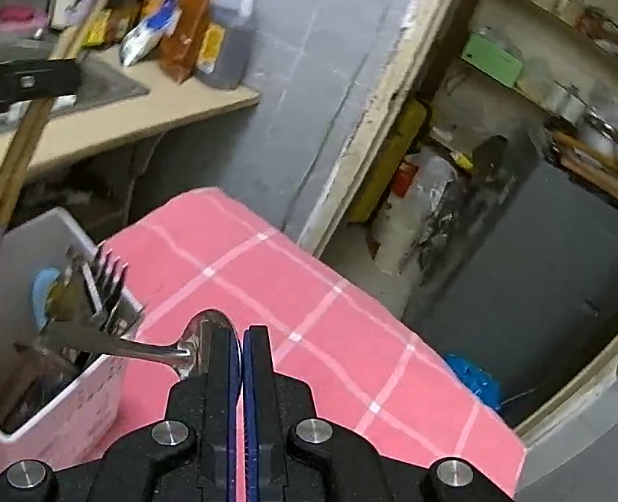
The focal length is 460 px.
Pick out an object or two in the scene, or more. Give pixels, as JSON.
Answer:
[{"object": "white utensil holder", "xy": [47, 392]}, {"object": "metal spoon", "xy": [152, 351]}]

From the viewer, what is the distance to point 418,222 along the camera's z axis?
1.825 m

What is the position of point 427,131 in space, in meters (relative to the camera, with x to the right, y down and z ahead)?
(0.521, -0.504, 1.895)

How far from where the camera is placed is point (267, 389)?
3.76 inches

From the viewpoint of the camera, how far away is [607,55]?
61.04 inches

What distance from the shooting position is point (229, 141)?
39.02 inches

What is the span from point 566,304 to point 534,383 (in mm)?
294

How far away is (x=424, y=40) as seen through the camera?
755 millimetres

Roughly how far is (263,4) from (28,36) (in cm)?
50.0

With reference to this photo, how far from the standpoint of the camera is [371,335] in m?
0.501

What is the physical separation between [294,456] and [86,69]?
841 mm

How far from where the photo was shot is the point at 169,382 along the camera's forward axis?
1.218ft

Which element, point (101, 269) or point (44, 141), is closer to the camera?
point (101, 269)

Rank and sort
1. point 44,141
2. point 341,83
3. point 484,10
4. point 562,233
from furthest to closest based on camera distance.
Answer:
point 484,10 > point 562,233 > point 341,83 > point 44,141

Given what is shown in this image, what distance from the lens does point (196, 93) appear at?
80.1 centimetres

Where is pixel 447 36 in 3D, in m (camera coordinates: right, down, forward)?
(0.623, -0.892, 1.752)

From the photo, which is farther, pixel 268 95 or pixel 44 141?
pixel 268 95

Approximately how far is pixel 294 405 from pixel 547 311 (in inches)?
51.62
